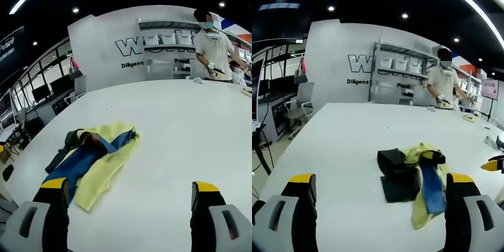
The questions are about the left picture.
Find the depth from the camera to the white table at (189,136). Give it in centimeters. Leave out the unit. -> 27.6
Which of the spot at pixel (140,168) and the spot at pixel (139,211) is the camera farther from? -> spot at pixel (140,168)
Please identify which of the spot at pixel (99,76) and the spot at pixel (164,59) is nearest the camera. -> spot at pixel (164,59)
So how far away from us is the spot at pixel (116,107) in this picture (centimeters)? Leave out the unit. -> 55.8
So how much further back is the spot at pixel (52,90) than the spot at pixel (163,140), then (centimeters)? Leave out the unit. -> 286.2
